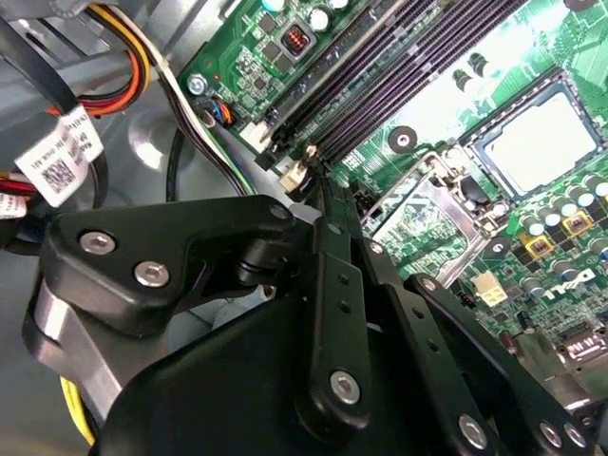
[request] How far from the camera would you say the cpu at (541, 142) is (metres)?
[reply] The cpu at (541, 142) sits about 0.148 metres away.
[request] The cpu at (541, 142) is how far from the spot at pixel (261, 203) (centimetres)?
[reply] They're about 11.6 centimetres apart.
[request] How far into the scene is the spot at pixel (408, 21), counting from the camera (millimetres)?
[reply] The camera is 127 millimetres from the spot at pixel (408, 21).
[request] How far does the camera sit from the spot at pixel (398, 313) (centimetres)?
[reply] Its depth is about 9.1 centimetres.
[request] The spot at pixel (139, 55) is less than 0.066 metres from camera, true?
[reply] No
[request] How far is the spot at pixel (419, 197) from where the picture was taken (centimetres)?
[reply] Maybe 17.0 centimetres.
